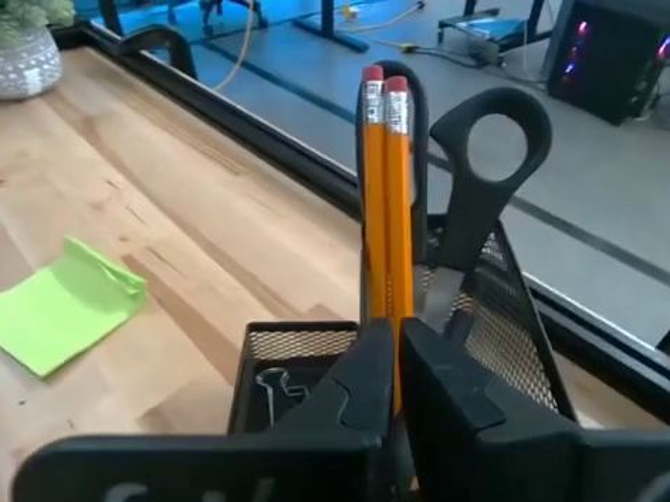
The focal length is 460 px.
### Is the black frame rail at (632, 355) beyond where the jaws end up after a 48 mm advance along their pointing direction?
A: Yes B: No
A

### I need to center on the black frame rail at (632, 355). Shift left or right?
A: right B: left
A

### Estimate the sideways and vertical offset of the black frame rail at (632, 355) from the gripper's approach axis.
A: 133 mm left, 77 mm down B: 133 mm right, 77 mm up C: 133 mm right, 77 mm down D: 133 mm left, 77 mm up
C

